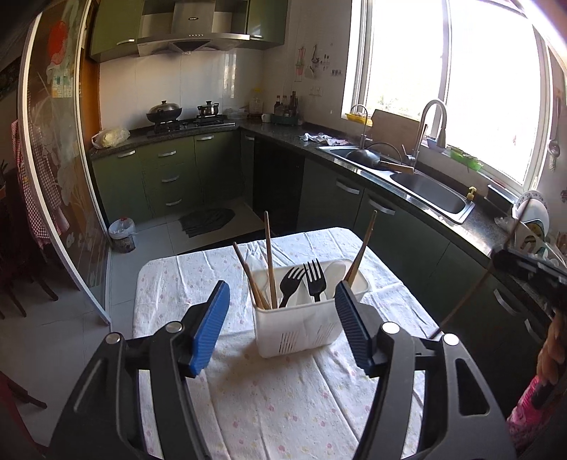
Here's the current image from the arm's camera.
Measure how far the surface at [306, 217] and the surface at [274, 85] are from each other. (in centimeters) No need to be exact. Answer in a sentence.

The direct distance between the surface at [306, 217] and the surface at [274, 85] works out to 154 cm.

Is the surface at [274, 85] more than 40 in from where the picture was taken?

yes

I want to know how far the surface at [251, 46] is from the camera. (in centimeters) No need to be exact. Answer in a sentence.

The distance between the lens and the surface at [251, 46] is 158 cm.

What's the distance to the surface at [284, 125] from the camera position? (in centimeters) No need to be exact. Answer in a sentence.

The surface at [284, 125] appears at a camera distance of 170 cm.

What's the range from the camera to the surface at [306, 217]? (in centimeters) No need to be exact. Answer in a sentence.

Looking through the camera, the surface at [306, 217] is about 123 cm away.

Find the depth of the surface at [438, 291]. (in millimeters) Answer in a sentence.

From the lens, the surface at [438, 291] is about 614 mm away.

